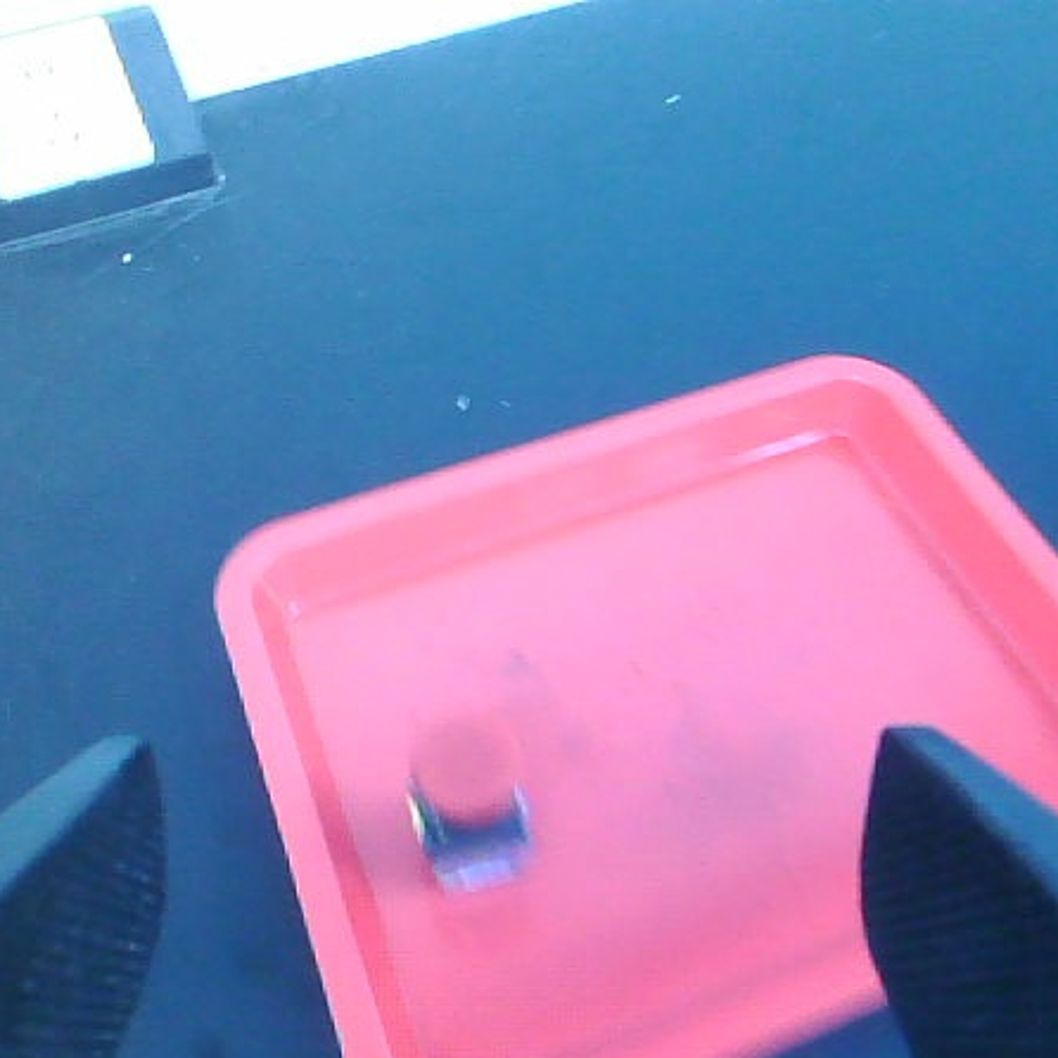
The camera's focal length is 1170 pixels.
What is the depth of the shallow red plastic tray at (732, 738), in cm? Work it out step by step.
True size ~ 26.7 cm
Endpoints: (634, 415), (821, 1030)
Apparent size = sqrt((821 - 634)**2 + (1030 - 415)**2) = 643 px
Distance from the camera = focal length * true size / apparent size = 1170 * 26.7 / 643 = 48.6 cm
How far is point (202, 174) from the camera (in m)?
0.68
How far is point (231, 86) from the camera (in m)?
0.75
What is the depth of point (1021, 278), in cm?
64.1
